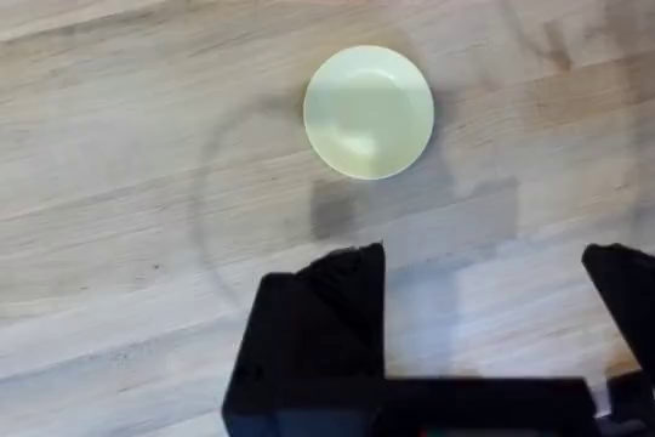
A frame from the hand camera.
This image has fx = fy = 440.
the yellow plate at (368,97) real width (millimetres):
115
